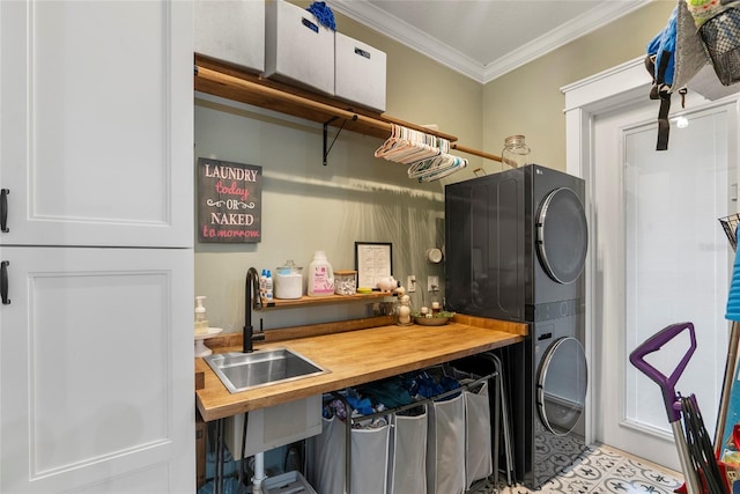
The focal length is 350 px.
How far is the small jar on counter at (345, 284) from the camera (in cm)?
202.1
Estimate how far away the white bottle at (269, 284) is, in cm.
175.8
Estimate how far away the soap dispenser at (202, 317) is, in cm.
150.2
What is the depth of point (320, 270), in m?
1.947
